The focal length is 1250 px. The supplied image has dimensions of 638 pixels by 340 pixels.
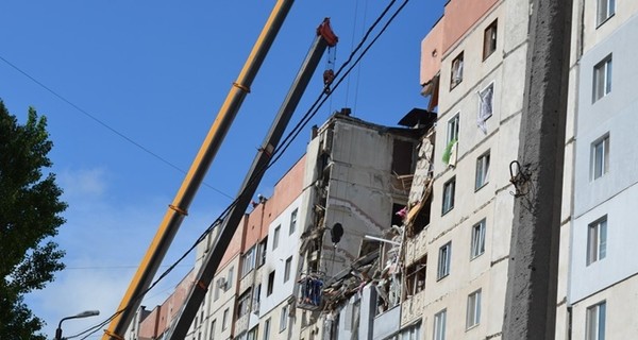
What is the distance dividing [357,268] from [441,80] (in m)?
10.6

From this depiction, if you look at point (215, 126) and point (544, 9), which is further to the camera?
point (215, 126)

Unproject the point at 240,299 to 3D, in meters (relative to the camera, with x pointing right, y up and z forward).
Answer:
(-4.55, -7.52, 72.94)

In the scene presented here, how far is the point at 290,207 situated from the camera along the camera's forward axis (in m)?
65.9

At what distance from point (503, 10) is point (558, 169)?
113 feet

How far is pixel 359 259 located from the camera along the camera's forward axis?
5669cm

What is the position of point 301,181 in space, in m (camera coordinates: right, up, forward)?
(-0.91, -0.58, 64.69)

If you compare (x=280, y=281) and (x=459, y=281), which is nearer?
(x=459, y=281)

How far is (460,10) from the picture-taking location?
49094 millimetres

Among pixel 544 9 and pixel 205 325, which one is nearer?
pixel 544 9

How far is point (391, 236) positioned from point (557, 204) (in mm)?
44576

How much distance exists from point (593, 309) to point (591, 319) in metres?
0.28

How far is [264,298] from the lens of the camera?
6738 centimetres

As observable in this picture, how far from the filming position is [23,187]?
32.1 meters

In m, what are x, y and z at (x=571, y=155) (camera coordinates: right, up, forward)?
(7.69, 0.44, 38.19)

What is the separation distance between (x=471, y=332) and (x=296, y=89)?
21.3 m

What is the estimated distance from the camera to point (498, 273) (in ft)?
134

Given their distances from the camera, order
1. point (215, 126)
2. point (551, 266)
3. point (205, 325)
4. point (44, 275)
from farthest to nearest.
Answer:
point (205, 325) → point (215, 126) → point (44, 275) → point (551, 266)

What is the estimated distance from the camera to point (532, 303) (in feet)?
36.5

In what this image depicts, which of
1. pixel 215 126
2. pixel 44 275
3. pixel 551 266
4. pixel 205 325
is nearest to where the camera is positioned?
pixel 551 266

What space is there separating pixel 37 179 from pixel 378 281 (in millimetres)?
23081

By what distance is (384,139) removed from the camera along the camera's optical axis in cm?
6156

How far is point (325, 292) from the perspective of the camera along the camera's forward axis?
5809 centimetres
